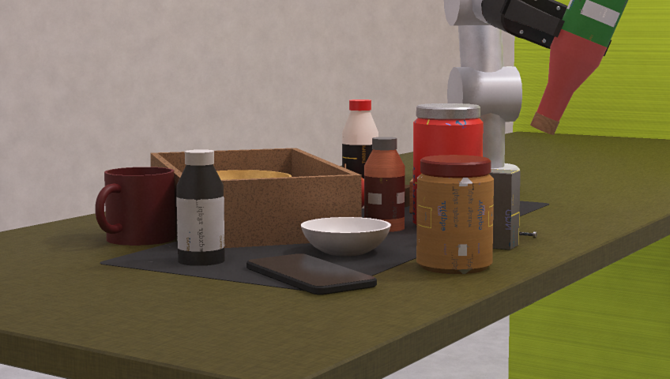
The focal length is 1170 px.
Is it more than 0.86 metres from the camera to the jar @ (454, 214)?
Yes.

How much farther from the viewer is the bottle @ (576, 55) than the phone @ (311, 274)?
0.20 metres.

Report the depth difference of pixel (565, 0) with respect to pixel (442, 310).
1.53 metres.

